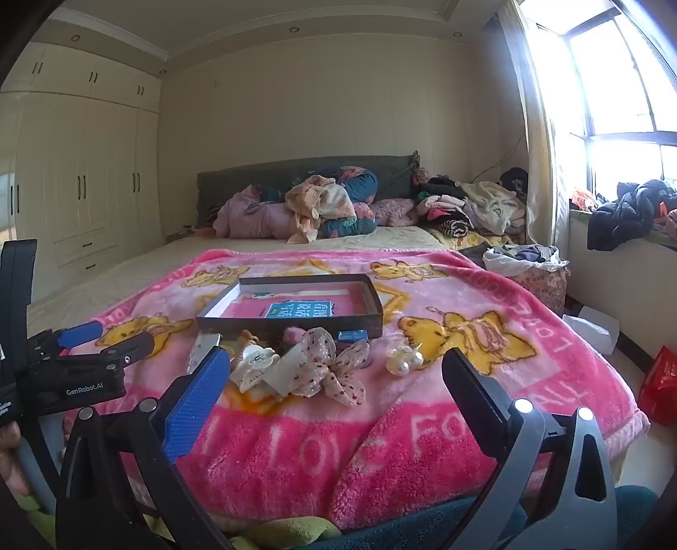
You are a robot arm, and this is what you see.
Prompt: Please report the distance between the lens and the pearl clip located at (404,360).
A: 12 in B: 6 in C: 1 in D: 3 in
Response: A: 12 in

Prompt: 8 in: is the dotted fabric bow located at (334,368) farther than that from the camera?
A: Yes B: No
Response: A: Yes

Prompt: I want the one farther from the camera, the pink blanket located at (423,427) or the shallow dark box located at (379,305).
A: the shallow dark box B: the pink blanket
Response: A: the shallow dark box

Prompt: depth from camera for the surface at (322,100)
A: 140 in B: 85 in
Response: B: 85 in

